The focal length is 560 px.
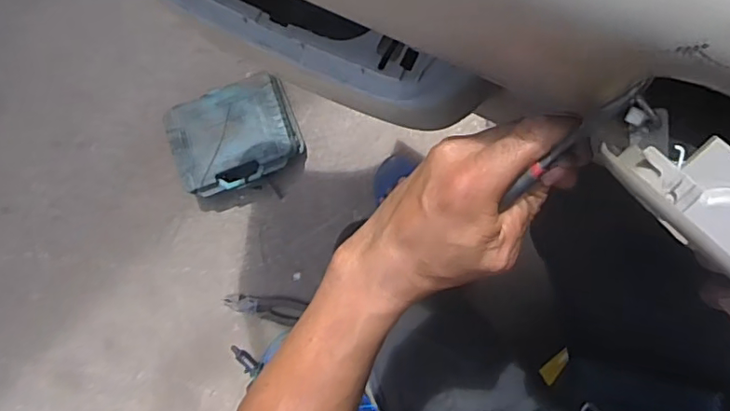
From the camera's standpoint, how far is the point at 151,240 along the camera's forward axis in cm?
115.5

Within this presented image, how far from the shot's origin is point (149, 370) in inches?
45.91

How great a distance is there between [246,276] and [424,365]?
66.0 cm

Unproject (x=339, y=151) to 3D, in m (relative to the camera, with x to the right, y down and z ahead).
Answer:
(-0.048, -0.105, 1.080)

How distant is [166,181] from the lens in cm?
113.9

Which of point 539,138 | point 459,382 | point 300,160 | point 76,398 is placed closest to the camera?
point 539,138

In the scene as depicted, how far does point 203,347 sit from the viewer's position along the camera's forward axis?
3.703ft

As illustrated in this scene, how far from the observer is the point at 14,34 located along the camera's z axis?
118.8cm

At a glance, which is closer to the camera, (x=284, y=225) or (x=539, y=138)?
(x=539, y=138)

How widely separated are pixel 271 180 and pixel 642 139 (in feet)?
2.99

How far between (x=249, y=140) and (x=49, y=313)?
1.894 feet

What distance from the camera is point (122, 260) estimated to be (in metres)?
1.17

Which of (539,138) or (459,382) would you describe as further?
(459,382)

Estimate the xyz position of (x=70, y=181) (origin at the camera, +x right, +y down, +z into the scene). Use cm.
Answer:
(-59.7, -5.0, 117.0)

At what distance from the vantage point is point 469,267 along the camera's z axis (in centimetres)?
28.9

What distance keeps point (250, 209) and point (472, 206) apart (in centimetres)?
88.7

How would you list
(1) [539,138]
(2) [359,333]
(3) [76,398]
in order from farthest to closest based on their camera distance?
(3) [76,398] → (2) [359,333] → (1) [539,138]

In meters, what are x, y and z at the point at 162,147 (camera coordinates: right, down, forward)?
(-0.399, -0.115, 1.126)

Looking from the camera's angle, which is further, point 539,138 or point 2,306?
point 2,306

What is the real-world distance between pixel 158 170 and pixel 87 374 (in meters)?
0.45

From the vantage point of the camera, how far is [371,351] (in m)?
0.33

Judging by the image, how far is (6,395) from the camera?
1227 millimetres

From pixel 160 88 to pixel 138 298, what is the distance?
423mm
